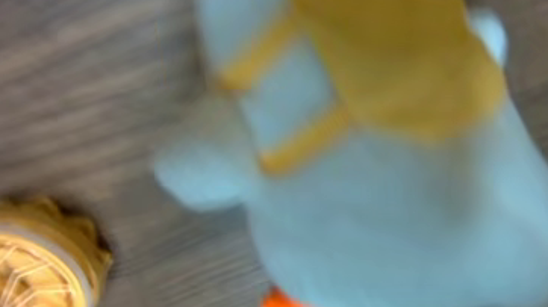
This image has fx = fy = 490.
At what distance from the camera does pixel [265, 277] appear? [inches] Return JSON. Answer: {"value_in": 7.7}
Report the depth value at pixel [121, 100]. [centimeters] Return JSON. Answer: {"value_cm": 16.7}
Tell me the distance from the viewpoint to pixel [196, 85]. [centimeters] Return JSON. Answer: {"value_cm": 16.3}
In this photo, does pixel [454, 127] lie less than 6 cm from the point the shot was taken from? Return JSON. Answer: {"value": false}
